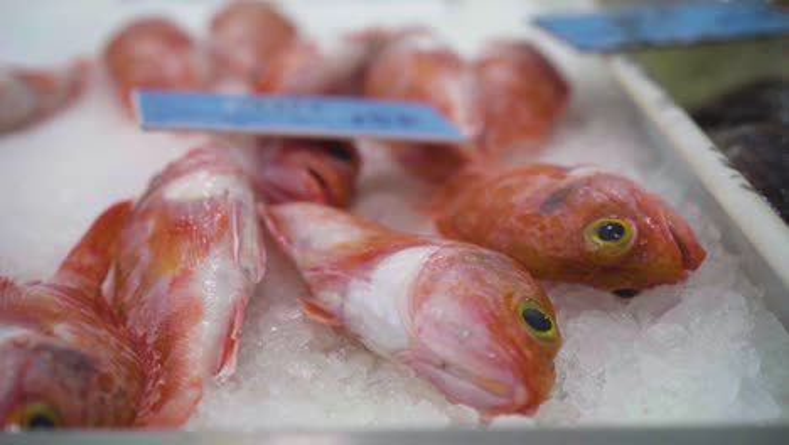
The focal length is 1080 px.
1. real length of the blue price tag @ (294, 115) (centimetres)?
19.2 centimetres
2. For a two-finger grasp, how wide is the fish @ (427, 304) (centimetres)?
6.0 centimetres
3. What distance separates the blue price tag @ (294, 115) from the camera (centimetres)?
63.1 centimetres
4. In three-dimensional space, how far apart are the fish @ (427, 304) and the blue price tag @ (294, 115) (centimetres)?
19.6 centimetres
